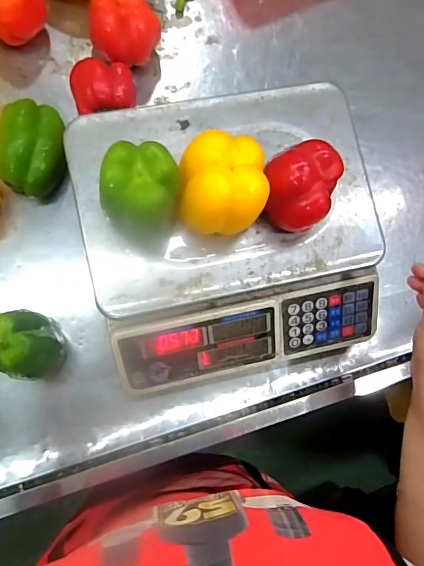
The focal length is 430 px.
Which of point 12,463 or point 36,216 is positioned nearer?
point 12,463

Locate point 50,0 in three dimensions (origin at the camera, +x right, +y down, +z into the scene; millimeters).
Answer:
(-220, -382, 598)

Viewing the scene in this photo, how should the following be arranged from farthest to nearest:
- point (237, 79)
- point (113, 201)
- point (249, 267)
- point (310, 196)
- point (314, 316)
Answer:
1. point (237, 79)
2. point (314, 316)
3. point (249, 267)
4. point (310, 196)
5. point (113, 201)

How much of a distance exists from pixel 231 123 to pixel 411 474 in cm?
41.3

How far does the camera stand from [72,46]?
585 mm

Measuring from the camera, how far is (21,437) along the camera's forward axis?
0.501m

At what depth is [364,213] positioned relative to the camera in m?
0.492

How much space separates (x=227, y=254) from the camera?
46.4cm

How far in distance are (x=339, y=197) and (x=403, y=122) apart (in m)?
0.219

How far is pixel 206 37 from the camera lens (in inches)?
23.82

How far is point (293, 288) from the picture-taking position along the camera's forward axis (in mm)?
493

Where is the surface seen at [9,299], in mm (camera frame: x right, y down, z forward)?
(-250, 21, 520)

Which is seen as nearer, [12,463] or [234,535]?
[234,535]

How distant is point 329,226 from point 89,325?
312 millimetres

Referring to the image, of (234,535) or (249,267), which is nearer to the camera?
(234,535)

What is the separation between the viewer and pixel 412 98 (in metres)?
0.625

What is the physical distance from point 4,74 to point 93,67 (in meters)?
0.143

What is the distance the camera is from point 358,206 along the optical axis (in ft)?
1.621

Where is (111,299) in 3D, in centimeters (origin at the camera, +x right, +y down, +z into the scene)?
(-10.6, 1.8, 44.3)

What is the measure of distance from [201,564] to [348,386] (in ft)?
1.204

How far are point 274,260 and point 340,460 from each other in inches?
38.67

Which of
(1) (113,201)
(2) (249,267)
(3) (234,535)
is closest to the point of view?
(3) (234,535)

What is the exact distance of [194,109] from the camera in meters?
0.480
